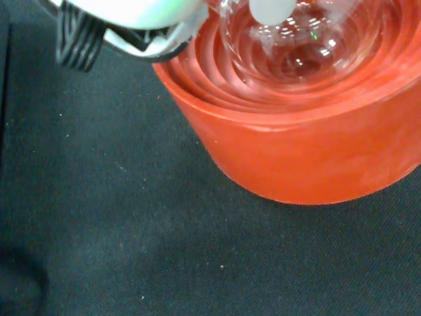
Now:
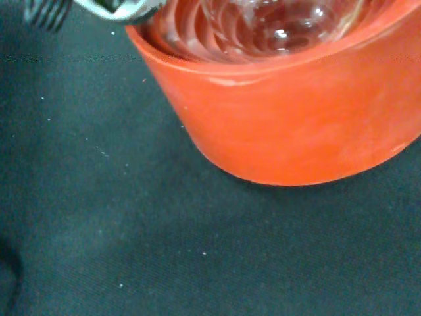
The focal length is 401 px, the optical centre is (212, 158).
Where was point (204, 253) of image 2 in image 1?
[221, 266]
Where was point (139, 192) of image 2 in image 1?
[157, 207]
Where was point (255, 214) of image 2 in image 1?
[270, 228]
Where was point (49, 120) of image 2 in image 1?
[67, 136]
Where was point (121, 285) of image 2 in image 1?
[143, 297]
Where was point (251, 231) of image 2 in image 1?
[267, 245]
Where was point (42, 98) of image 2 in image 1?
[60, 114]
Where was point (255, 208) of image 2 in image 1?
[270, 222]
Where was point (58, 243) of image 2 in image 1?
[81, 257]
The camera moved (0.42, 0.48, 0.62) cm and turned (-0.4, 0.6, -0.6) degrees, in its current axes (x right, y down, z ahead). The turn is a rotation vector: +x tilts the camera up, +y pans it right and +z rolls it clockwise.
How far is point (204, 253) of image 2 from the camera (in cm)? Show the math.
In image 1: (221, 266)
Lens distortion: small
Corrected for the turn = (221, 266) rotated by (0.4, -0.6, 0.6) degrees = (216, 263)
Disparity in x = 216 − 204 = 12 px
Pixels from centre = 216 − 212 = 4 px
Depth = (focal length × move right − pixels from centre × move ahead) ÷ disparity = (401 × 0.42 − 4 × 0.62) ÷ 12 = (168.42 − 2.48) ÷ 12 = 165.94 ÷ 12 = 13.8 cm
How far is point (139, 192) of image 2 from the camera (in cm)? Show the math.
In image 1: (157, 207)
Lens distortion: small
Corrected for the turn = (157, 207) rotated by (0.4, -0.6, 0.6) degrees = (152, 204)
Disparity in x = 152 − 139 = 13 px
Pixels from centre = 152 − 212 = -60 px
Depth = (focal length × move right − pixels from centre × move ahead) ÷ disparity = (401 × 0.42 − (-60) × 0.62) ÷ 13 = (168.42 − (-37.2)) ÷ 13 = 205.62 ÷ 13 = 15.8 cm
